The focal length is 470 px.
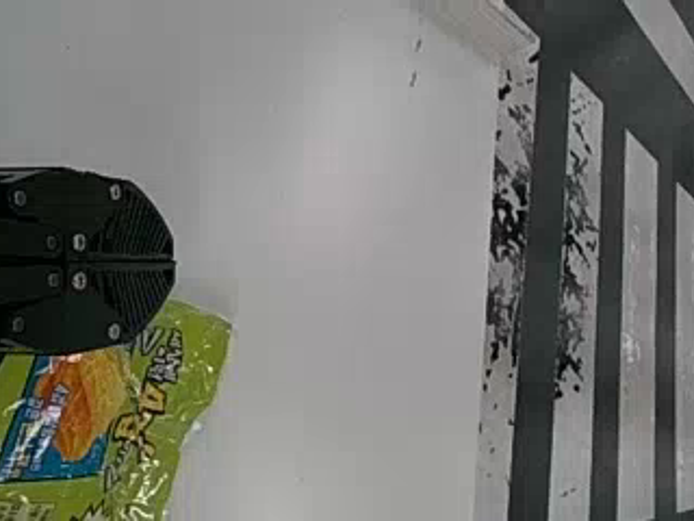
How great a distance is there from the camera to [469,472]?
0.462m

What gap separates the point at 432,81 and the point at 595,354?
2.388 m

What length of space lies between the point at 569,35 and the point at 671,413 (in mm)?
2420

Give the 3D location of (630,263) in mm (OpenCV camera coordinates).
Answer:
(1642, 18, 2828)

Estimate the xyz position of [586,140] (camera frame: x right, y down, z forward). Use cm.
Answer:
(125.6, -63.5, 254.0)

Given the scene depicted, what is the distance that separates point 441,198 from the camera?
0.461 meters

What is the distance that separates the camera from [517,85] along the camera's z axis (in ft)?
6.854

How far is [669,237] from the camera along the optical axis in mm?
3327

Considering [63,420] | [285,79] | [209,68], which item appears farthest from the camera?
[285,79]

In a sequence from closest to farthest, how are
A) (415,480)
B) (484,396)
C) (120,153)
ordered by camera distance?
(120,153) < (415,480) < (484,396)

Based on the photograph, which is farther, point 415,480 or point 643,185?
point 643,185

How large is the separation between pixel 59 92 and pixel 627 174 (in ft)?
10.665

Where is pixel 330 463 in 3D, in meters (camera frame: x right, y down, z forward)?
(-0.013, 0.152, 0.352)

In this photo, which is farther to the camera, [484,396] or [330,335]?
[484,396]

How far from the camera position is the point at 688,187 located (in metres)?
3.707

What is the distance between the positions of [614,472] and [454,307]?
263.2 centimetres

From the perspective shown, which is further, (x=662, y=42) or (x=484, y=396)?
(x=662, y=42)

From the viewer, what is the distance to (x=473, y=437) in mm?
470

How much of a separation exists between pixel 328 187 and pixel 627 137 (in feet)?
10.371

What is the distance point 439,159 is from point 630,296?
9.219ft

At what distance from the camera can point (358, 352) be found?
0.378 meters

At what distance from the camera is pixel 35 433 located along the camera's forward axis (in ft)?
0.608

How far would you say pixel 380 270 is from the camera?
1.313ft
